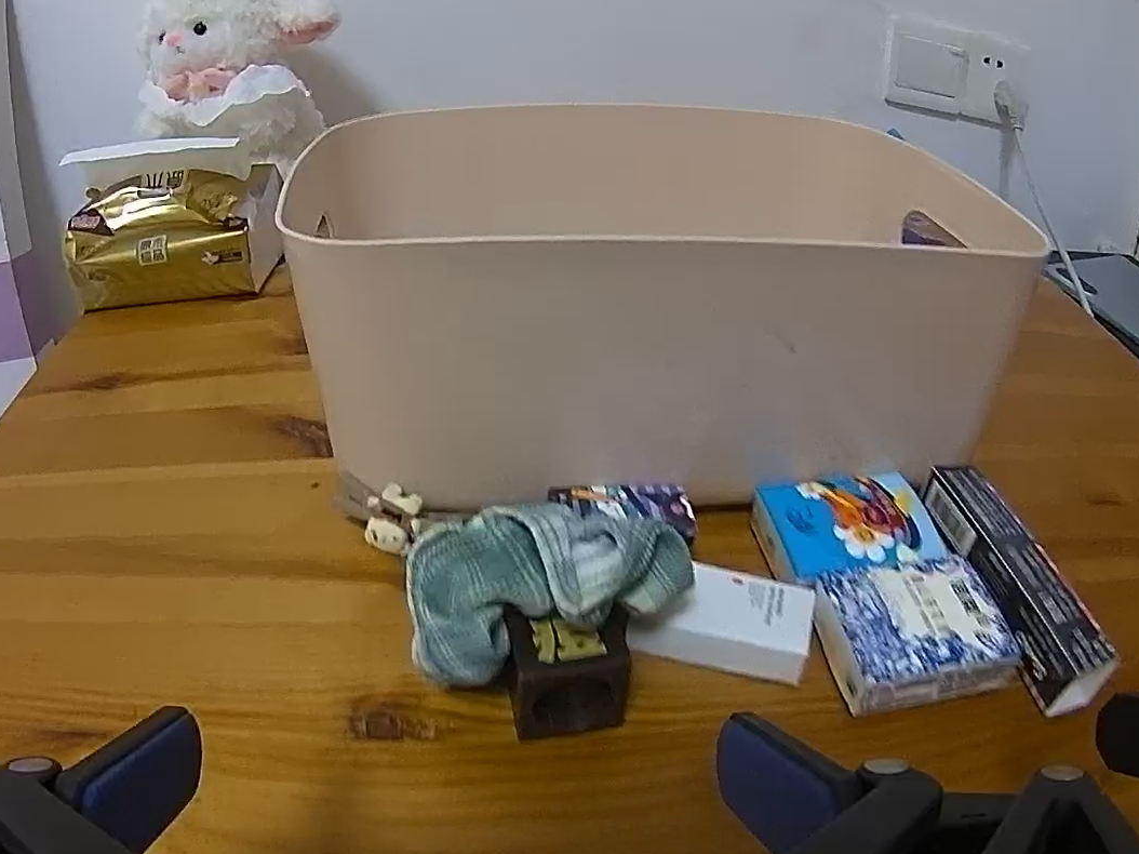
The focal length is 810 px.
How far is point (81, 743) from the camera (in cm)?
24.1
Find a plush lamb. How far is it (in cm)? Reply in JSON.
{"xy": [217, 21], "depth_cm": 48.4}
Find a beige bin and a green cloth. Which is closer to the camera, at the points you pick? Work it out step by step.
Beige bin: at (535, 298), depth ≈ 23.6 cm
Green cloth: at (547, 557), depth ≈ 21.3 cm
Comparison: 21.3 < 23.6
Closer to the camera: green cloth
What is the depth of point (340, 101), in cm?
62.5
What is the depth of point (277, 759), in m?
0.235
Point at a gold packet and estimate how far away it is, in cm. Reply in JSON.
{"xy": [169, 235], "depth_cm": 47.1}
